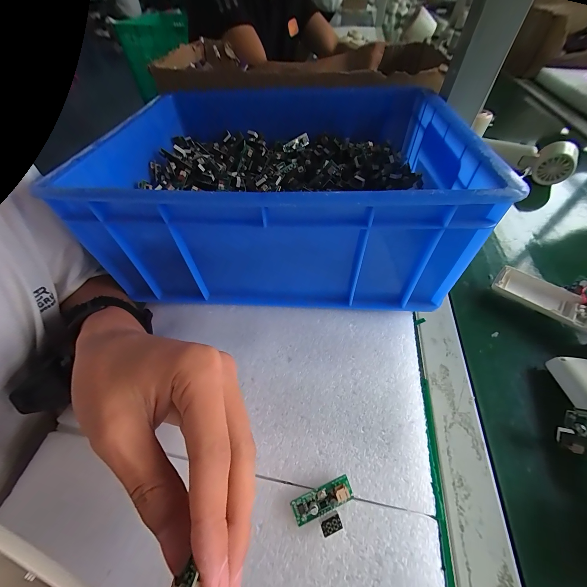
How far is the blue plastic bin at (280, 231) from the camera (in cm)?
29.2
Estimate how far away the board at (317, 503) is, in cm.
15.7
